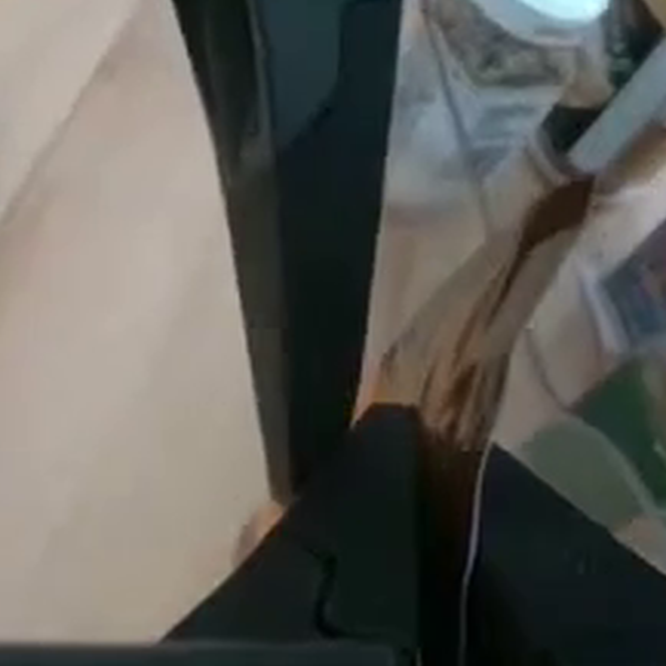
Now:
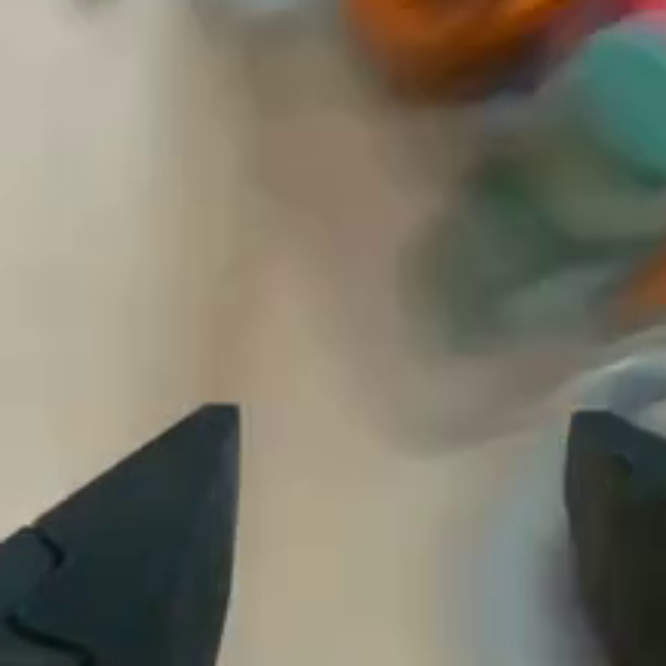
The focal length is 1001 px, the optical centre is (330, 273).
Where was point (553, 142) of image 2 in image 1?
out of view
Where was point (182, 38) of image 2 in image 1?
hidden
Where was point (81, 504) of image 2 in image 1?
on the gripper
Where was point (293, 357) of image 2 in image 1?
hidden
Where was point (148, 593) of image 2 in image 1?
on the gripper
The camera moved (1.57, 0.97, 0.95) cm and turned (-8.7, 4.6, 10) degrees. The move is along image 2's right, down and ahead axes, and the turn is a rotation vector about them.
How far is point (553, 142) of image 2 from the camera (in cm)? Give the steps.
In image 1: out of view, so can't triangulate
Estimated depth: about 25.2 cm
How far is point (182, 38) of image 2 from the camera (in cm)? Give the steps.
In image 1: hidden, so can't triangulate
Estimated depth: about 34.8 cm
